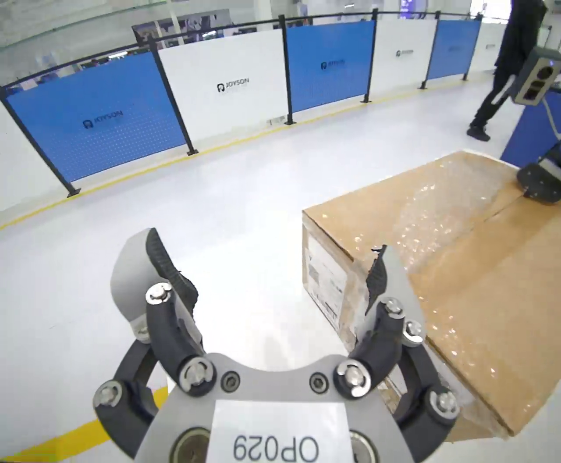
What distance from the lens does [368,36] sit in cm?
281.0

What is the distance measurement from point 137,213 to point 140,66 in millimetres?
1472

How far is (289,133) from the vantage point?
273.7 centimetres

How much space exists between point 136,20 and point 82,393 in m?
6.944

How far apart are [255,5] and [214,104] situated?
135.9cm

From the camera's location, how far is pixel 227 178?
2045 mm

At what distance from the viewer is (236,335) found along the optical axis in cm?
92.9

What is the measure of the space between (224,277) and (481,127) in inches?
125.01

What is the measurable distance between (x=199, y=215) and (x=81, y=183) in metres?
1.725

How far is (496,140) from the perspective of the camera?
2127 millimetres

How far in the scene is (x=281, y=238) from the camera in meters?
1.358

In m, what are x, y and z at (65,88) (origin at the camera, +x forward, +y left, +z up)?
(1.754, 1.905, 1.366)

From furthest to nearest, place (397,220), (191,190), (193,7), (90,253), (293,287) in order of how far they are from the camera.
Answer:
1. (193,7)
2. (191,190)
3. (90,253)
4. (293,287)
5. (397,220)

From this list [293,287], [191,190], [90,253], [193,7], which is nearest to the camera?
[293,287]

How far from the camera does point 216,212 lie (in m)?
1.652

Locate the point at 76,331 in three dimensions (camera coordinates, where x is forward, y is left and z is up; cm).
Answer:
(104.1, 103.5, -50.4)

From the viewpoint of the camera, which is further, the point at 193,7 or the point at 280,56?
the point at 193,7

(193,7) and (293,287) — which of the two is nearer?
(293,287)

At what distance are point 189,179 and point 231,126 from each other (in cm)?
101.4

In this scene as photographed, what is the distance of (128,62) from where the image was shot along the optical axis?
73.69 inches

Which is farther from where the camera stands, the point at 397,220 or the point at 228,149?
the point at 228,149

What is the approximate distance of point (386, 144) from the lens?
2.231 metres

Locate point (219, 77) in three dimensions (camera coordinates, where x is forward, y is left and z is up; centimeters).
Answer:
(227.6, 57.7, 177.0)
